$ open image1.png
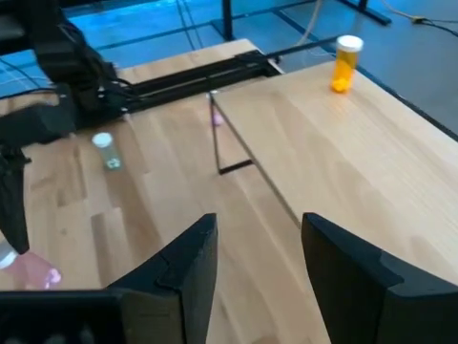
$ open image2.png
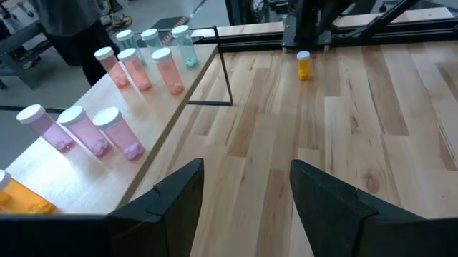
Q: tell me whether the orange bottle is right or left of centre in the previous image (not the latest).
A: right
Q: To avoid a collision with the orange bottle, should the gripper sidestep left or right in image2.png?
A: right
